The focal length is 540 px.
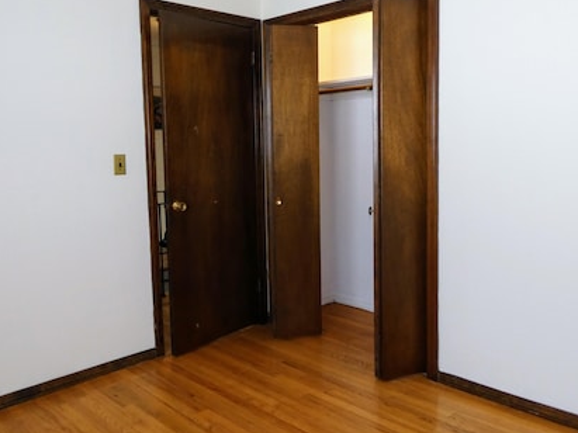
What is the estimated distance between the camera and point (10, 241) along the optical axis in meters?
2.62

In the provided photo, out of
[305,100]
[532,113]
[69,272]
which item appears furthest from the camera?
[305,100]

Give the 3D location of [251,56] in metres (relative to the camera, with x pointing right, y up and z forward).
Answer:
(-0.25, 1.07, 3.56)

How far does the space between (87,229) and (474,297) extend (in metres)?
2.04

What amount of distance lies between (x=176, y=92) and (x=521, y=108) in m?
1.86

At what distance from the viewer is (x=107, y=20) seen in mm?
2879

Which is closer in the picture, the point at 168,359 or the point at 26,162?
the point at 26,162

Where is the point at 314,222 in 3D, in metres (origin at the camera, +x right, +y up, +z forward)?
(0.17, -0.04, 3.51)

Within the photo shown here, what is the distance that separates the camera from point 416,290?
2.93 meters

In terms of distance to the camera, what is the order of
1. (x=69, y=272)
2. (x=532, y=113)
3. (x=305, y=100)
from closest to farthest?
(x=532, y=113)
(x=69, y=272)
(x=305, y=100)

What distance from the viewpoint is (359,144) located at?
3.90 metres

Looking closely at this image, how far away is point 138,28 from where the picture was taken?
9.86 feet

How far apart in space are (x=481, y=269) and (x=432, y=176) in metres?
0.52

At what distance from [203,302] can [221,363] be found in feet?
1.39

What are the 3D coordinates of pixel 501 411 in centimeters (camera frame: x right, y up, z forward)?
(99, -90, 255)

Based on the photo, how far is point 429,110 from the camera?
8.95ft

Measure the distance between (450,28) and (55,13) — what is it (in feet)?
6.53

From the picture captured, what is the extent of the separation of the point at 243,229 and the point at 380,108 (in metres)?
1.34

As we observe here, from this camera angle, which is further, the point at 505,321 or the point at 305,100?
the point at 305,100

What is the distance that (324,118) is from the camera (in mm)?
4037

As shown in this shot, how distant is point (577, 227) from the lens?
2.30 meters

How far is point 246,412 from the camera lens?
2571 millimetres
